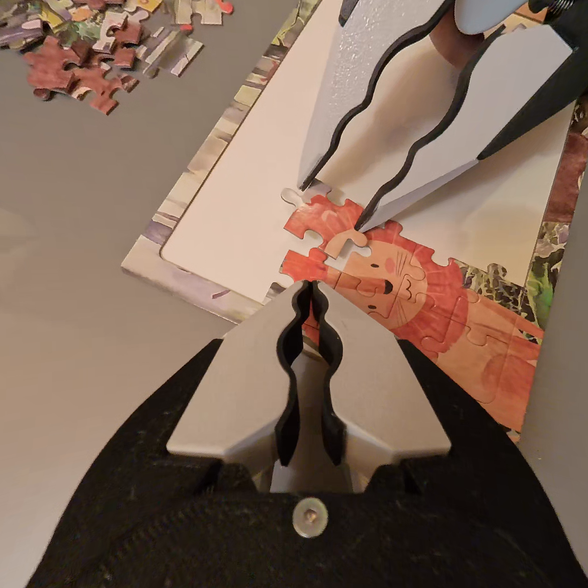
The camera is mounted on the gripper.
1. Which object, the surface at 45,389 or the surface at 351,338, has more distance to the camera?
The surface at 45,389.
2. I'm wondering how far the surface at 45,389 is from the surface at 148,156. Spell it out.
One hundred thirty-five millimetres.
3. The surface at 153,484 vs the surface at 32,370, which is nearer the lens?
The surface at 153,484.
4. Which of the two, the surface at 353,449 or the surface at 502,224, is further from the camera?
The surface at 502,224.
5. Camera-to-surface at 148,156 range? Spell it out.
One hundred eighty-eight millimetres.
6. I want to know how far the surface at 502,224 is from the surface at 353,449. Spell it out.
One hundred sixty-five millimetres.
7. Find the real distance, not the image one, between the surface at 351,338 and the surface at 32,370. Spell it out.
One hundred fifty-four millimetres.
